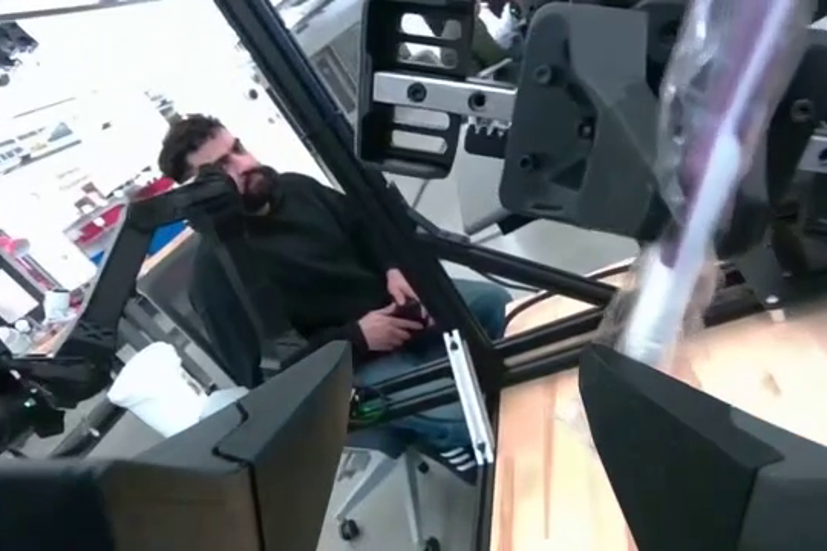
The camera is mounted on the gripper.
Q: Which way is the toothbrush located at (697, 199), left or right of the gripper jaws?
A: right
